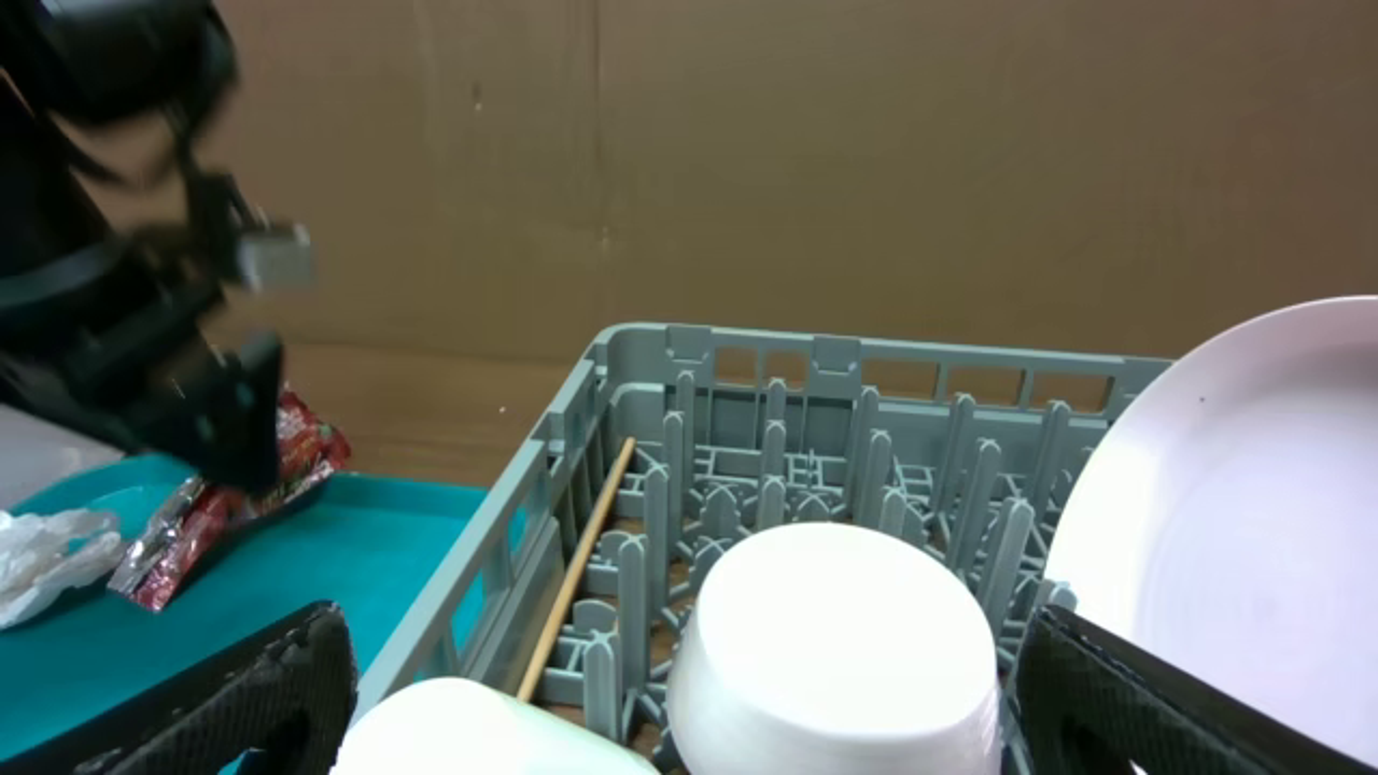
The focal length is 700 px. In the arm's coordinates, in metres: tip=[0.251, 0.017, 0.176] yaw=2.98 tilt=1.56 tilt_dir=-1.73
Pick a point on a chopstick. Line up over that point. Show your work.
Chopstick: pixel (629, 444)
Spot straight below the gripper: below the picture
Gap right in the picture: about -0.033 m
Gap up in the picture: about 0.325 m
Picture right, in the arm's axes = (cos(yaw), sin(yaw)) = (cos(2.98), sin(2.98)) = (-0.987, 0.161)
Picture up, in the arm's axes = (-sin(yaw), cos(yaw)) = (-0.161, -0.987)
Move = gap right * picture right + gap up * picture up = -0.033 * (-0.987, 0.161) + 0.325 * (-0.161, -0.987) = (-0.020, -0.326) m
Target = tip + move = (0.251, 0.017) + (-0.020, -0.326) = (0.231, -0.309) m
Length of the move = sqrt((-0.020)^2 + (-0.326)^2) = 0.327 m
Lined up before the move (within 0.02 m)? 0.327 >= 0.02, so no
